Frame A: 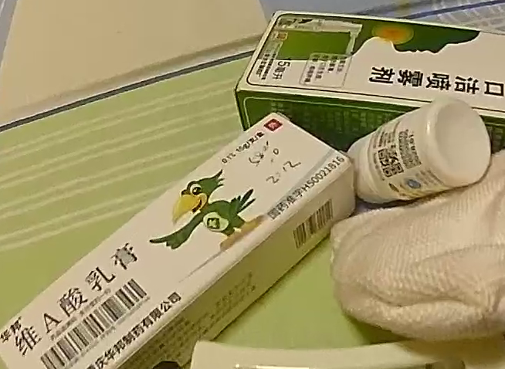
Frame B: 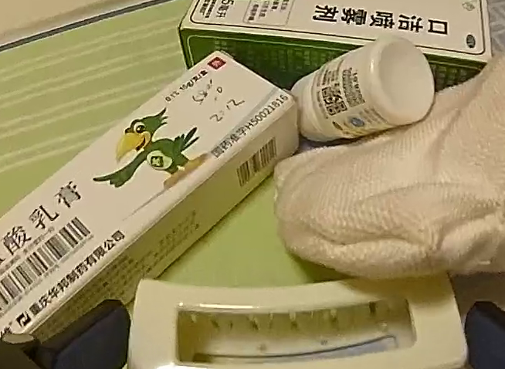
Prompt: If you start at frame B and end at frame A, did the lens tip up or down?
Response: up

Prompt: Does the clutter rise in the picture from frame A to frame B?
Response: yes

